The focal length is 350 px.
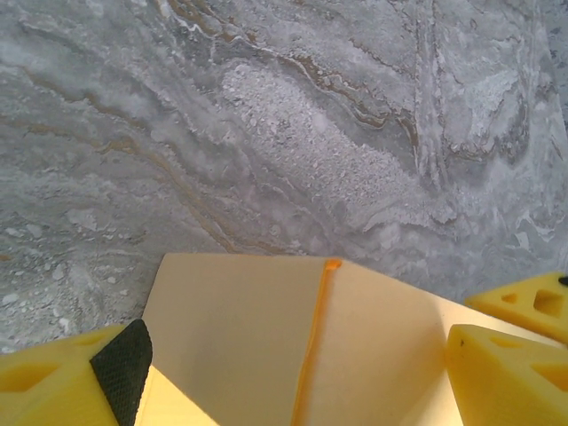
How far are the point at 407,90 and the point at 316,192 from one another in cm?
13.1

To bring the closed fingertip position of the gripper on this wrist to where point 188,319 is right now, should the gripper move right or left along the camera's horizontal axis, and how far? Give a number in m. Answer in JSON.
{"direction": "left", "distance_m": 0.034}

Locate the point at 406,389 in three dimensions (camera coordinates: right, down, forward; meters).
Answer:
(0.029, 0.044, 0.086)

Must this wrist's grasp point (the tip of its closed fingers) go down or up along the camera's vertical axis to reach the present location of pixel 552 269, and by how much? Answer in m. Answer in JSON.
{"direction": "down", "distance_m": 0.035}

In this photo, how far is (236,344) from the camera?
91mm

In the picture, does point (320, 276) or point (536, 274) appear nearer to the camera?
point (320, 276)

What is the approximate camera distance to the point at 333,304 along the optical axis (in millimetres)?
78

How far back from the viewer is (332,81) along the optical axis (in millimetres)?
221

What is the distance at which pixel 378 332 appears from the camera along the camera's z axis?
0.084 metres

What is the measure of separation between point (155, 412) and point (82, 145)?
11.0 centimetres

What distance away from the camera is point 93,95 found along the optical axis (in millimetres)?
138

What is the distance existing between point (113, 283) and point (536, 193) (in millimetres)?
468

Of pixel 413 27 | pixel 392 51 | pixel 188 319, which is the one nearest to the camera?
pixel 188 319

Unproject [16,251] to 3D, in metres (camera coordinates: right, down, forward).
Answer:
(-0.095, 0.013, 0.120)

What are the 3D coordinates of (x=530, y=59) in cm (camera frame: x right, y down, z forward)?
(31.0, -19.7, 44.1)

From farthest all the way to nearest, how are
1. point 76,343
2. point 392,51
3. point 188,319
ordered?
point 392,51, point 188,319, point 76,343

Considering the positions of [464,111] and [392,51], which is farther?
[464,111]

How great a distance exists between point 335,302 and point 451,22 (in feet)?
1.132

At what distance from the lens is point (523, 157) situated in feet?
1.318

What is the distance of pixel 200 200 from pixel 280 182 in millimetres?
48

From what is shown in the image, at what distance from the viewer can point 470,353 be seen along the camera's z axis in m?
0.079

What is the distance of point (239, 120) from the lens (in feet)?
0.582

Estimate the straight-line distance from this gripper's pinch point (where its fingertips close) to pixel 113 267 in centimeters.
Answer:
8.5

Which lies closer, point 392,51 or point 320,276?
point 320,276

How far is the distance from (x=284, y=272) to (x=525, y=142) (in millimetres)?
437

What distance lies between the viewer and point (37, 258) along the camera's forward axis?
123 millimetres

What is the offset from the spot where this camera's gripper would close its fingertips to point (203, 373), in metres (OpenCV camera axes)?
(-0.025, 0.009, 0.003)
